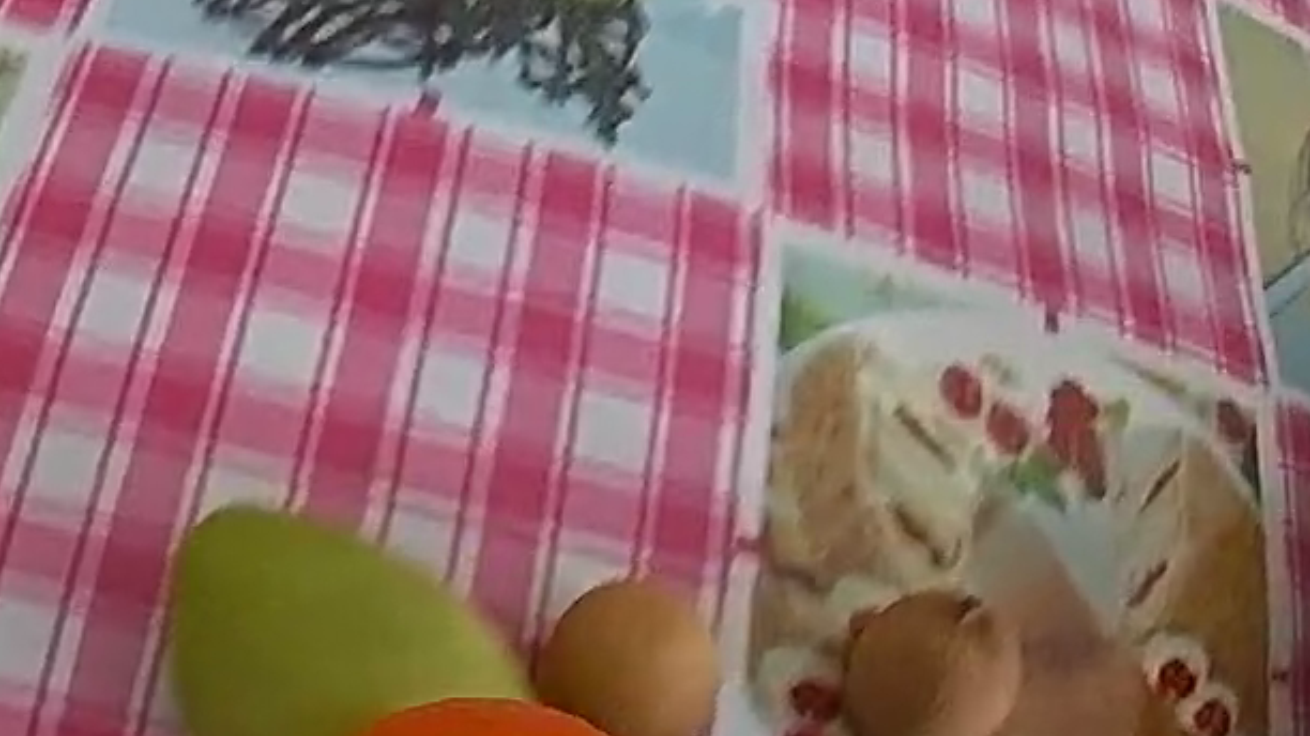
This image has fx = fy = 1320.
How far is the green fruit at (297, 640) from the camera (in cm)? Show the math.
Actual size ≈ 3.5 cm
Edges: (173, 705), (431, 571)
Size in pixels = √((431 − 173)² + (705 − 571)²) = 291 px
Depth = focal length × actual size / size in pixels = 1320 × 3.5 / 291 = 15.9 cm
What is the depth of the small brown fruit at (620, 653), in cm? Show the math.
Actual size ≈ 2.5 cm
Edges: (559, 615), (713, 712)
Size in pixels = √((713 − 559)² + (712 − 615)²) = 182 px
Depth = focal length × actual size / size in pixels = 1320 × 2.5 / 182 = 18.1 cm
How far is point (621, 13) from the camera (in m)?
0.237
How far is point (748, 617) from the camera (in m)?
0.199
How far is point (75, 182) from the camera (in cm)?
19.9
